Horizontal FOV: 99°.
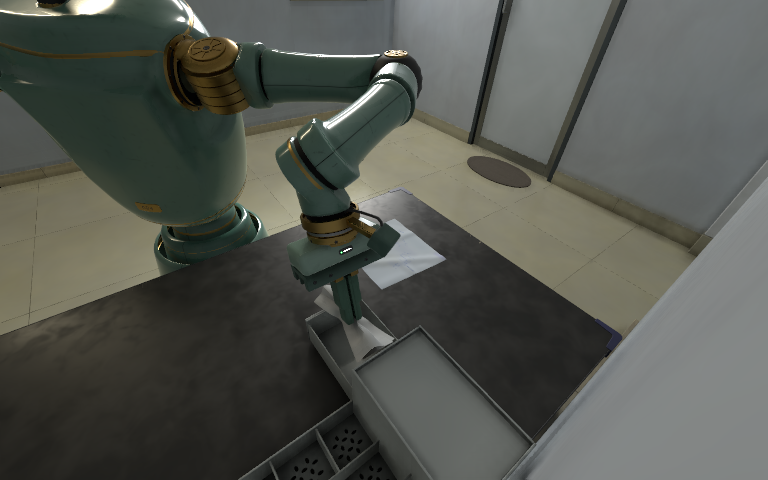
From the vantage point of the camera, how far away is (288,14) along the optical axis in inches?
101.33

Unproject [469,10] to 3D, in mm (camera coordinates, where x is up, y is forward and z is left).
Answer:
(1735, 2506, -646)

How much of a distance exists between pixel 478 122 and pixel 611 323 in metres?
1.930

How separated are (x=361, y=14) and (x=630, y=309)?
118.54 inches

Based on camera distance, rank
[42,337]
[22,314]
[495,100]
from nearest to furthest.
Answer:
[42,337] < [22,314] < [495,100]

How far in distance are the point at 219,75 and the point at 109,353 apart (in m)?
0.462

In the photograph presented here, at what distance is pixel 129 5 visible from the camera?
1.741ft

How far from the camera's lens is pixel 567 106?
2.233m

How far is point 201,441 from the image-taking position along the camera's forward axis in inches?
16.23

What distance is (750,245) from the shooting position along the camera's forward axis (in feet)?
0.523

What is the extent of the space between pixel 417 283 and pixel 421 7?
3.038m

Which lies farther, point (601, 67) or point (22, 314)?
point (601, 67)

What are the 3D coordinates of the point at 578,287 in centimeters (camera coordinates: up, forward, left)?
(-23.8, 166.3, -97.6)

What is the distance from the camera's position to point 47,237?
1758mm

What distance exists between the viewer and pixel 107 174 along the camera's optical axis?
723mm

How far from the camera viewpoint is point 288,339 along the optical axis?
1.733 ft

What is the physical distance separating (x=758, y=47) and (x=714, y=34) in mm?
181

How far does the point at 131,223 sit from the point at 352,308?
6.574 feet

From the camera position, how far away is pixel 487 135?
2.814 m

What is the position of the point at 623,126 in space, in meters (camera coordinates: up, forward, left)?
(0.684, 1.998, -1.443)

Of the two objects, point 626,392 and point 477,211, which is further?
point 477,211

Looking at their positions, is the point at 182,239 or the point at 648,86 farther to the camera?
the point at 648,86

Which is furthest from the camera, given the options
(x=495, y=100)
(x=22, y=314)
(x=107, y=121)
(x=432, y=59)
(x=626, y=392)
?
(x=432, y=59)
